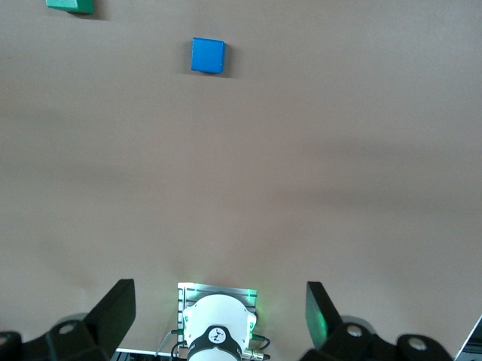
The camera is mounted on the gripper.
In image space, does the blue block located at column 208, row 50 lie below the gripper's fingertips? no
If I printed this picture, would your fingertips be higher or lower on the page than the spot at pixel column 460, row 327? higher
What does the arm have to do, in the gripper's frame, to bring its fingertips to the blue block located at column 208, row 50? left 42 millimeters, up 235 millimeters and forward 336 millimeters
